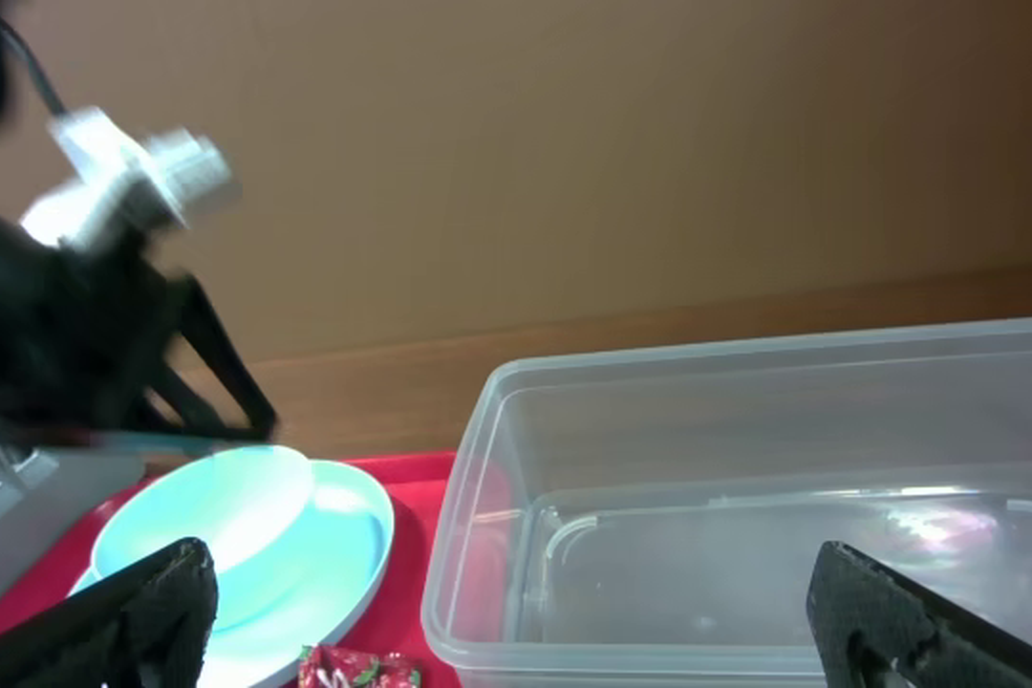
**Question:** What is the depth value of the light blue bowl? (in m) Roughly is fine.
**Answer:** The camera sees the light blue bowl at a depth of 0.38 m.

